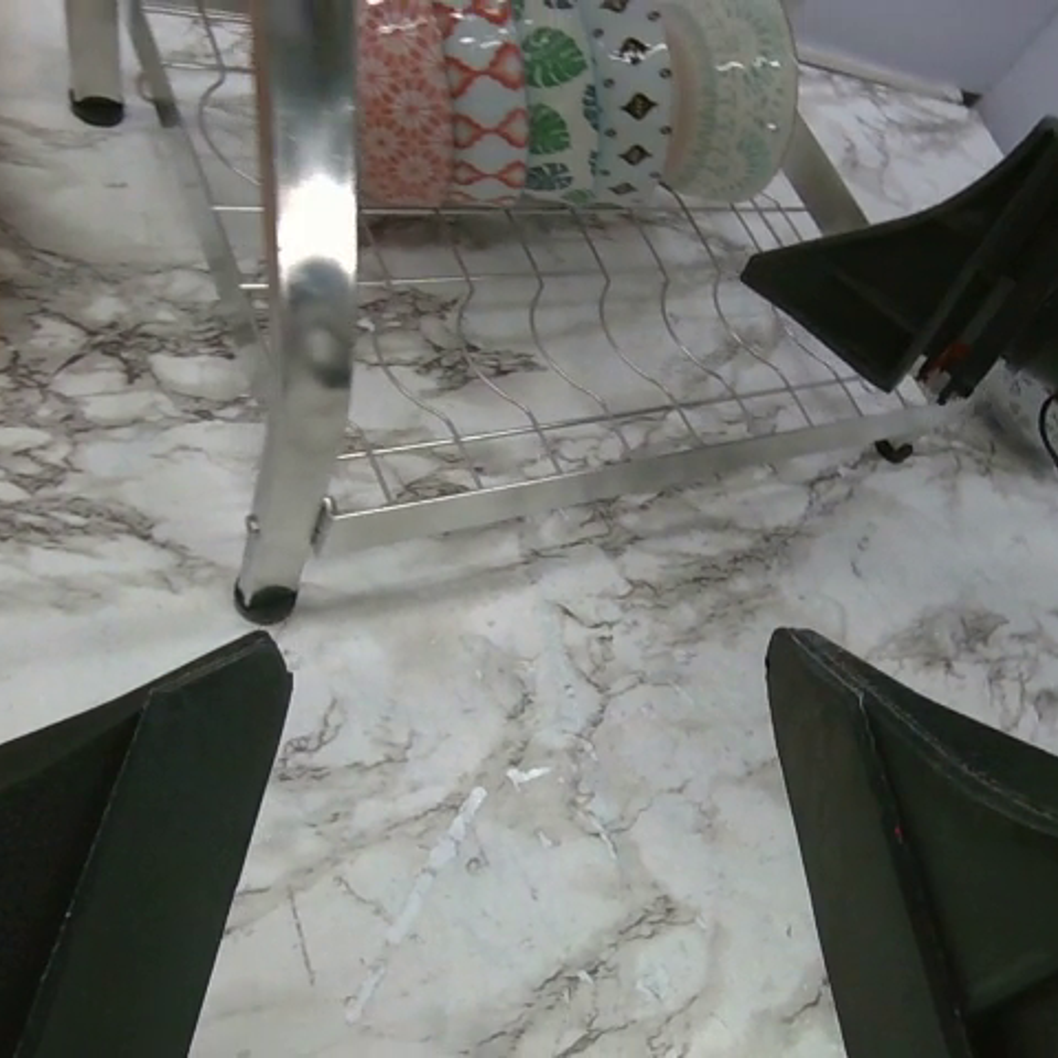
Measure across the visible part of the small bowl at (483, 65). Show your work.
Physical span ≈ 2.9 cm
Opposite edges: (454, 104), (526, 98)
Span in the image = √((526 − 454)² + (104 − 98)²) = 72 px
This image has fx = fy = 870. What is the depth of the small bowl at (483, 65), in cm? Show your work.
Depth = focal length × physical span / span in the image = 870 × 2.9 / 72 = 35.0 cm
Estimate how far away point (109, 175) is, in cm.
39.2
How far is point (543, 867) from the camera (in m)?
0.329
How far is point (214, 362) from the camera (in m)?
0.371
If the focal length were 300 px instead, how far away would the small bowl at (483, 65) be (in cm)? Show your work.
Depth = focal length × physical span / span in the image = 300 × 2.9 / 72 = 12.1 cm
